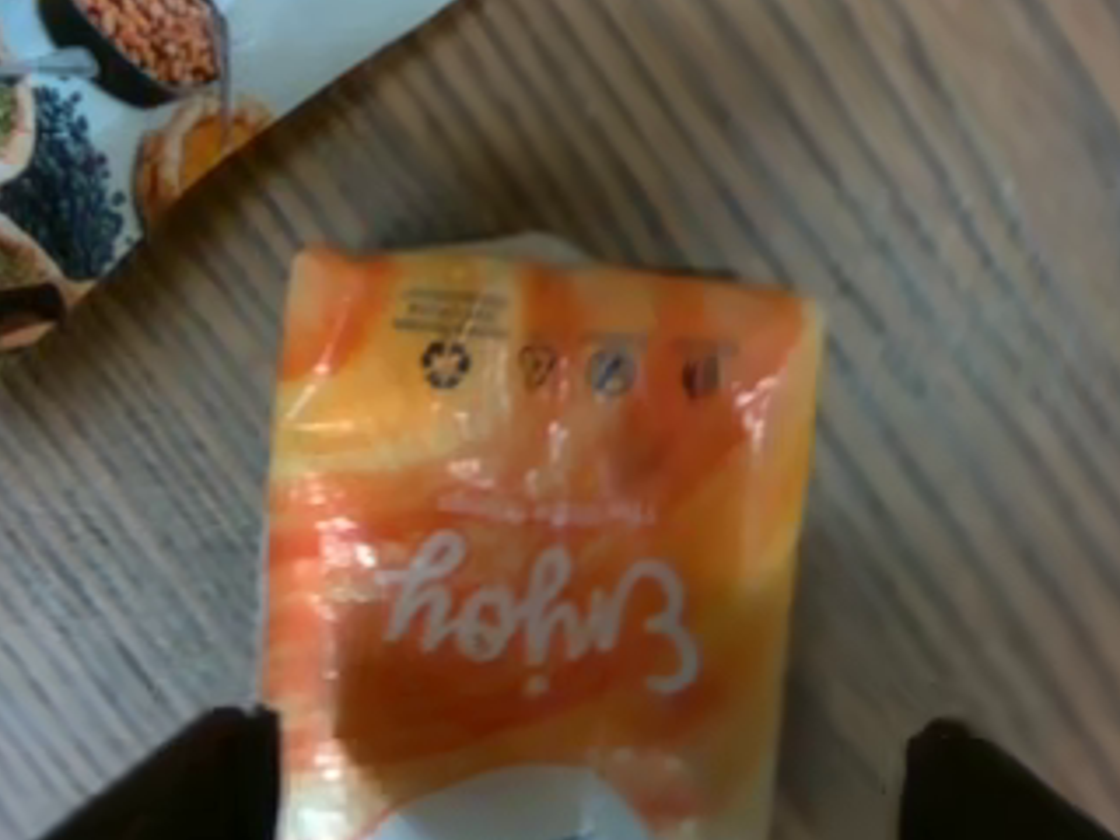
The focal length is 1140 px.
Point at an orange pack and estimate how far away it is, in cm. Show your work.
Position in the image: (540, 603)
Edge pixels: (266, 606), (785, 655)
Size in the image = √((785 - 266)² + (655 - 606)²) = 521 px
True size ≈ 5.0 cm
Depth = focal length · true size / size in the image = 1140 · 5.0 / 521 = 10.9 cm
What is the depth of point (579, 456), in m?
0.107
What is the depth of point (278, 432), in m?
0.109
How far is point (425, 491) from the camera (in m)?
0.107
